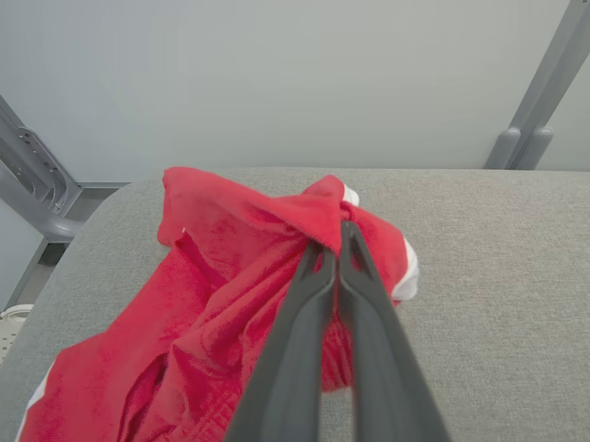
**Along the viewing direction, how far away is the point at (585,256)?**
0.265 m

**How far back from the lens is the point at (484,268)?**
0.264 m

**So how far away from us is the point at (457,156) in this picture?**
0.650 m

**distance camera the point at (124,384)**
0.208 m

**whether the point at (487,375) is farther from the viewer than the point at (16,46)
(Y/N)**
N

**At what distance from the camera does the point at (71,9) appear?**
0.497 m

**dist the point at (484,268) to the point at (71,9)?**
0.664 m

